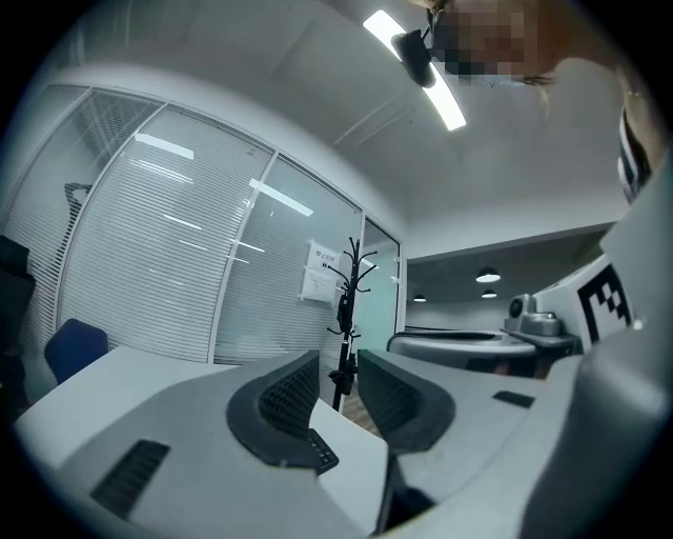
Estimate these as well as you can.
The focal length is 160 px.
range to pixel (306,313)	3.8 ft
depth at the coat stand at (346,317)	3.5 ft
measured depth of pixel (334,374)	3.0 ft
